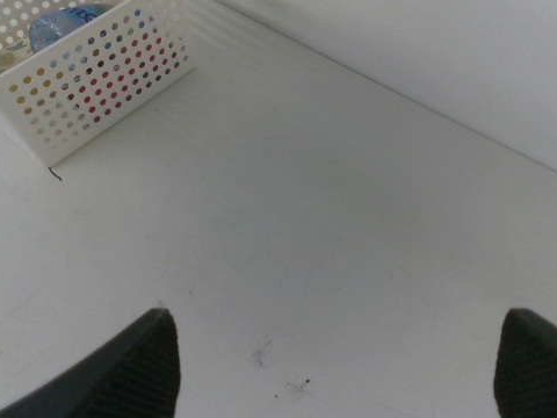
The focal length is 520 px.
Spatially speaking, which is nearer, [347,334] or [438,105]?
[347,334]

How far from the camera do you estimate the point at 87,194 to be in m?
0.62

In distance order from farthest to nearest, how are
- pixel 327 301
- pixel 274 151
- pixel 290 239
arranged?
pixel 274 151 > pixel 290 239 > pixel 327 301

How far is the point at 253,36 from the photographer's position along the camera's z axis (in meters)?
0.75

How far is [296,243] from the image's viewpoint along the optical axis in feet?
1.86

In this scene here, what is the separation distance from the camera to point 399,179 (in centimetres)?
60.9

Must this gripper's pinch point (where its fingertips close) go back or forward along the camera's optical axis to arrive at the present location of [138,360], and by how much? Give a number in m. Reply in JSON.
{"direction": "back", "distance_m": 0.021}

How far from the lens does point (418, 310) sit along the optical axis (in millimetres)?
520

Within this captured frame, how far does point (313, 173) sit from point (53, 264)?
299 millimetres

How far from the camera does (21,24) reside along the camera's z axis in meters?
0.67

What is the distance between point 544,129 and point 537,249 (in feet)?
0.44

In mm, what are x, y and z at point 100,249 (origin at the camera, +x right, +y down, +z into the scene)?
(-191, 43, 579)

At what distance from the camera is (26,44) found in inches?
26.89

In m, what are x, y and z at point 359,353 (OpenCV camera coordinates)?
(0.077, 0.138, 0.499)

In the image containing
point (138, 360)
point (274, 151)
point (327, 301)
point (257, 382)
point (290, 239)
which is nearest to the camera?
point (138, 360)

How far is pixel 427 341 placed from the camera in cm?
50.1

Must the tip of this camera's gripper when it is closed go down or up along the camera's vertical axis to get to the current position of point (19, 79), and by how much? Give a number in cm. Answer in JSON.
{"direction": "up", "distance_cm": 15.7}

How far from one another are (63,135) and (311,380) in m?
0.39

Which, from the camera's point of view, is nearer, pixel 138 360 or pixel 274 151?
pixel 138 360

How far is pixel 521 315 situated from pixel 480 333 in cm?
43.2

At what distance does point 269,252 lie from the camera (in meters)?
0.56

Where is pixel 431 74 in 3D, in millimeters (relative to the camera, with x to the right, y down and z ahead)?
(184, -162, 625)

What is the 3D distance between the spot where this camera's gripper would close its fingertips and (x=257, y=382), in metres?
0.40

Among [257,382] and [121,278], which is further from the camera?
[121,278]

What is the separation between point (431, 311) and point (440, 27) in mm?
307

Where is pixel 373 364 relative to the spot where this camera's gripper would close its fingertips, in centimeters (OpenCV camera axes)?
(7.6, 11.5, 37.5)

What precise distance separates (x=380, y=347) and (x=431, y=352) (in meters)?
0.05
